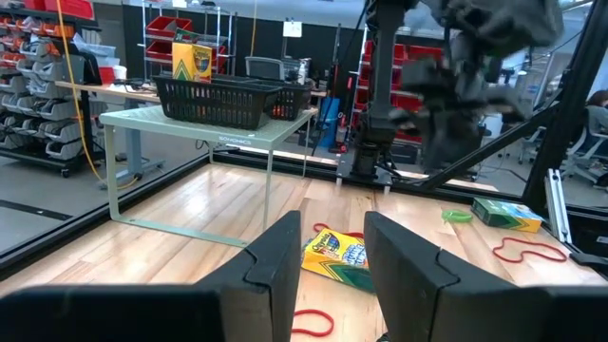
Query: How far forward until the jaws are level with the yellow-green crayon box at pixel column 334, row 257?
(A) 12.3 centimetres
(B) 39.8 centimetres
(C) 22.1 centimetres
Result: (C)
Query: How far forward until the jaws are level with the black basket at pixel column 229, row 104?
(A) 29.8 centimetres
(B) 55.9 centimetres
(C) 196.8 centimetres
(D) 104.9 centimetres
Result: (A)
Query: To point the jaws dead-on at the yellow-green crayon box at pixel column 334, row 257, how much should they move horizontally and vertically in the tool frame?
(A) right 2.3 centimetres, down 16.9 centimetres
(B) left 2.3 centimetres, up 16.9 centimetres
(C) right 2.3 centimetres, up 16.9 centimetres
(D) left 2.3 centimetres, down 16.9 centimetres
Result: (A)
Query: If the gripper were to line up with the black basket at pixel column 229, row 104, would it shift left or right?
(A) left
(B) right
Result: (A)
